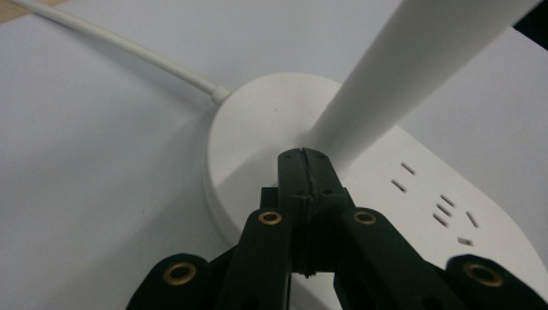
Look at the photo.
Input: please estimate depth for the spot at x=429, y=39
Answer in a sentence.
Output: The spot at x=429, y=39 appears at a camera distance of 63 millimetres.
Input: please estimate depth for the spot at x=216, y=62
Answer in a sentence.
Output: The spot at x=216, y=62 appears at a camera distance of 177 millimetres.
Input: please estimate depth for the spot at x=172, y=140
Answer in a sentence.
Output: The spot at x=172, y=140 appears at a camera distance of 145 millimetres.
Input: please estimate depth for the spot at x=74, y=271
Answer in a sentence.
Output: The spot at x=74, y=271 appears at a camera distance of 109 millimetres.
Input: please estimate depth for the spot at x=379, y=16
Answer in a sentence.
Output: The spot at x=379, y=16 appears at a camera distance of 251 millimetres.
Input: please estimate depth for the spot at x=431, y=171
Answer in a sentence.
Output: The spot at x=431, y=171 appears at a camera distance of 142 millimetres.
